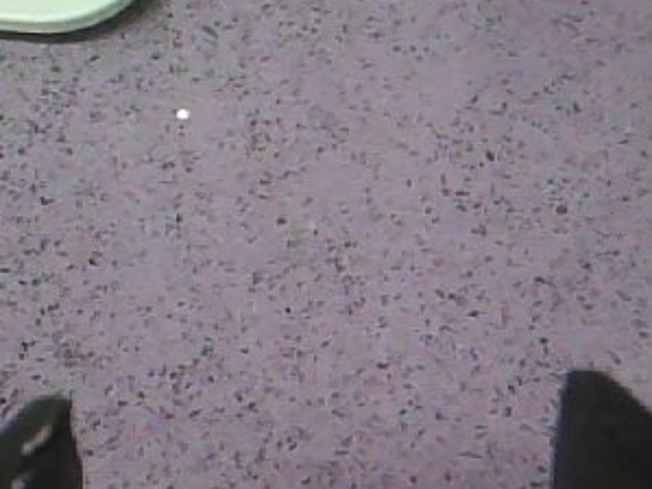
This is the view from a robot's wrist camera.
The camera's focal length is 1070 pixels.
<question>Guess how far the point at (360, 94) is from the lens. Answer in millimetres. Number only.</question>
<answer>333</answer>
<question>Guess how far the point at (319, 188) is from the lens. Answer in millimetres. Number only.</question>
<answer>318</answer>
<question>Guess how far the point at (240, 44) is from the lens. Answer in millimetres. Number only.</question>
<answer>342</answer>
<question>Guess how far the point at (465, 129) is from the lens. Answer in millimetres. Number only.</question>
<answer>328</answer>
